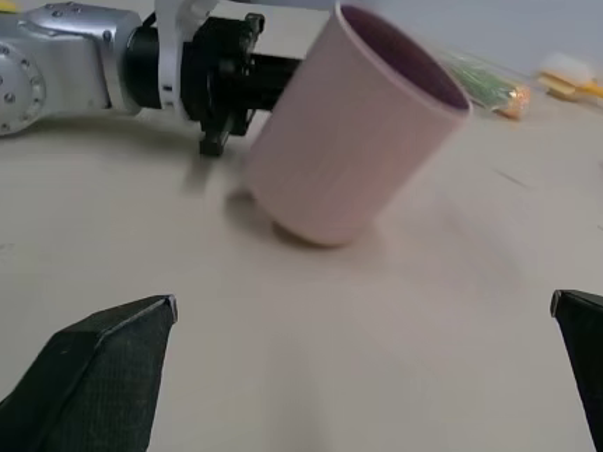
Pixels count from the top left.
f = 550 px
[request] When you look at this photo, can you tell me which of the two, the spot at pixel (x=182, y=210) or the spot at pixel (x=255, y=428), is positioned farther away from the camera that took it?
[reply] The spot at pixel (x=182, y=210), I'd say.
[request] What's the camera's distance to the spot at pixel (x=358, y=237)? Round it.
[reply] I'd say 30 centimeters.
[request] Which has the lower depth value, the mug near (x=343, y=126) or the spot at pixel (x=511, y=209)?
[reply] The mug near (x=343, y=126), by the look of it.
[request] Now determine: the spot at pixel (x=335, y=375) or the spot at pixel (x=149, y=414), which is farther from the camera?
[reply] I'd go with the spot at pixel (x=335, y=375).
